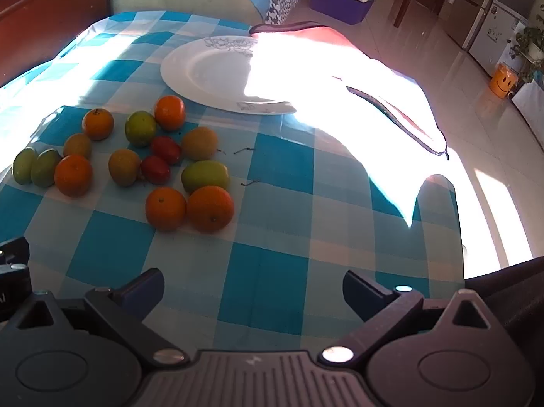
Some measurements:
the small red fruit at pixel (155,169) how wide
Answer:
approx. 0.020 m
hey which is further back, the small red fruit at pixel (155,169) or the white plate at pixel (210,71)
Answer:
the white plate
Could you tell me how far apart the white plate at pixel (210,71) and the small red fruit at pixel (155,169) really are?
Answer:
approx. 0.172 m
